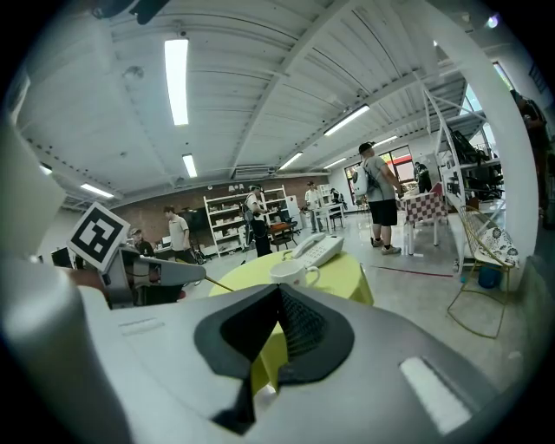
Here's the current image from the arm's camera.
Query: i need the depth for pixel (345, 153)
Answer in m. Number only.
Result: 3.80
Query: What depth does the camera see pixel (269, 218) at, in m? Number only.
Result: 4.54
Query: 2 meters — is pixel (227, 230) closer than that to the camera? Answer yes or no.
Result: no
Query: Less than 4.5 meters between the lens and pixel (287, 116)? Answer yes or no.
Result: yes
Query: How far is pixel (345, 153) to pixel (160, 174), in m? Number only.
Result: 5.52
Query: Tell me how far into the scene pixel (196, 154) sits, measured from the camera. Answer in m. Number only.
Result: 2.54
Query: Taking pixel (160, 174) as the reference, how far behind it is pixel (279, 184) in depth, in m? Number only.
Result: 2.08
